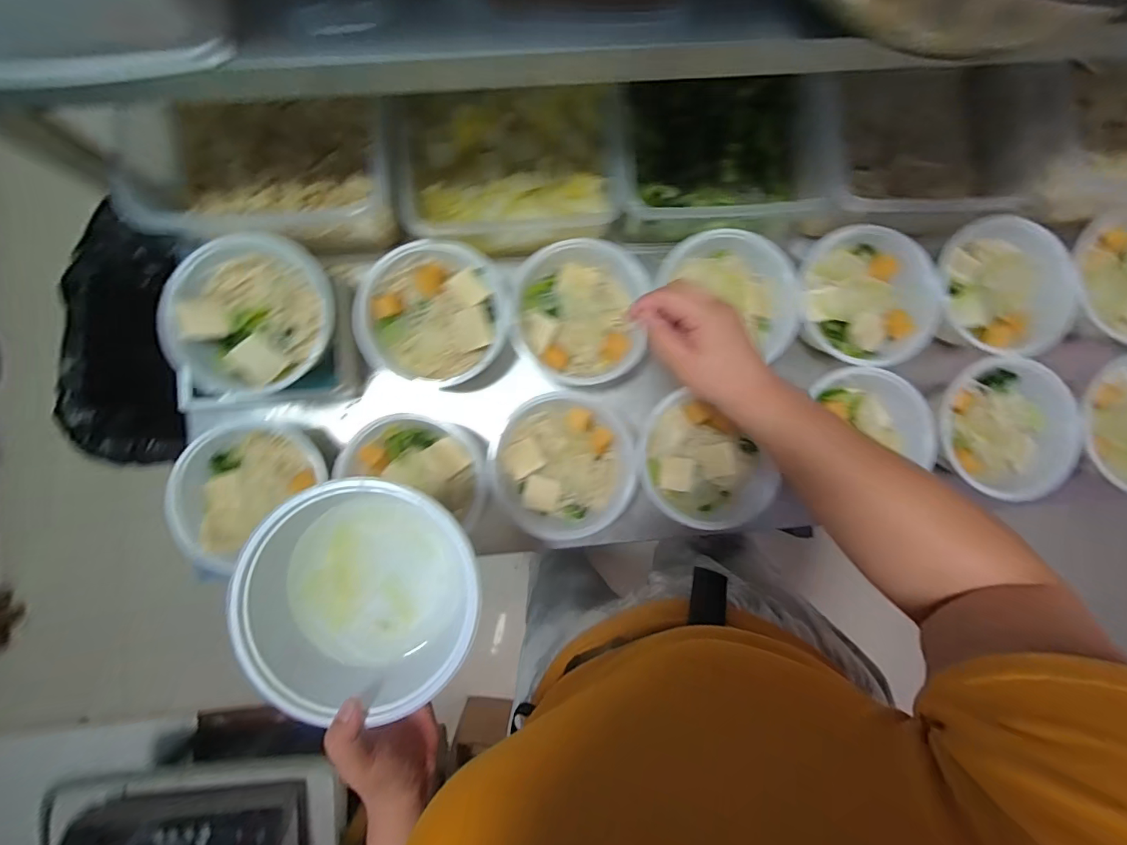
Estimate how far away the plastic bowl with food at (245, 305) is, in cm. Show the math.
Opposite edges: (157, 314), (336, 314)
Actual span ≈ 20.2 cm
Apparent span = 336 − 157 = 179 px
Focal length ≈ 480 px
Depth = focal length × actual span / apparent span = 480 × 20.2 / 179 = 54.2 cm
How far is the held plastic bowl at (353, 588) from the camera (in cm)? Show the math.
Opposite edges: (226, 603), (480, 603)
Actual span ≈ 21.2 cm
Apparent span = 480 − 226 = 254 px
Depth = focal length × actual span / apparent span = 480 × 21.2 / 254 = 40.1 cm
